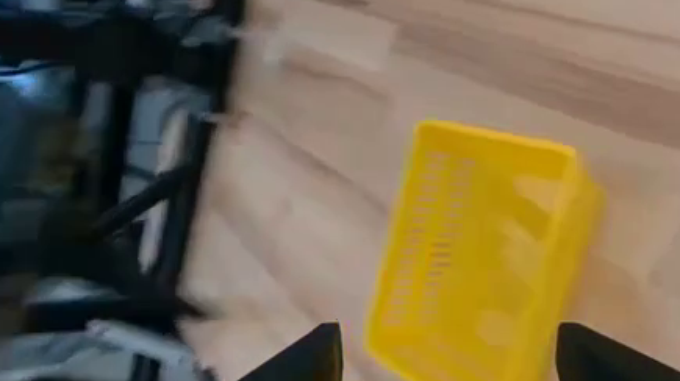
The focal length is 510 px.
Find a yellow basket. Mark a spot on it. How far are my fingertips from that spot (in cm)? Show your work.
Where the fingertips would meet: at (457, 341), depth ≈ 10.9 cm
Yellow basket: at (497, 206), depth ≈ 32.8 cm
Forward = object depth − fingertip depth = 32.8 − 10.9 = 21.9 cm
Right of the fingertips ≈ 4.7 cm
Down from the fingertips ≈ -4.9 cm
Straight-line distance = √(forward² + right² + down²) = √(21.9² + 4.7² + (-4.9)²) = 22.9 cm
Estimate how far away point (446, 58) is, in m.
0.371
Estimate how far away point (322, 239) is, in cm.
47.9
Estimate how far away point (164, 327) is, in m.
0.751
